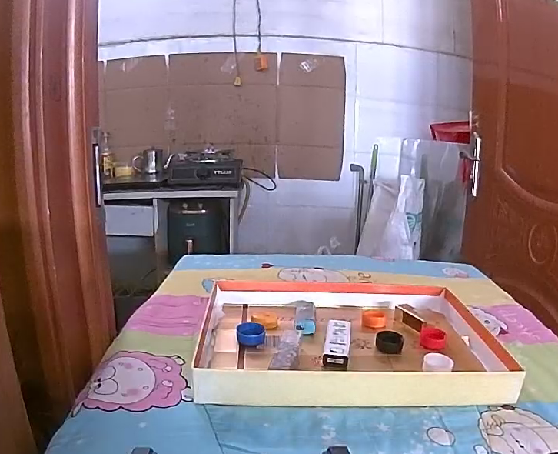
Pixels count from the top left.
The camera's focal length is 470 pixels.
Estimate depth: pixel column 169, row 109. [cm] about 233.8cm
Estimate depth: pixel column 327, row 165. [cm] about 242.3cm
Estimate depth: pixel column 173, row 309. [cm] about 55.4cm
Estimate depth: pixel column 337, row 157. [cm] about 241.9cm
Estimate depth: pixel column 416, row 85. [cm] about 236.0cm
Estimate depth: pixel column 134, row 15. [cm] about 223.4cm
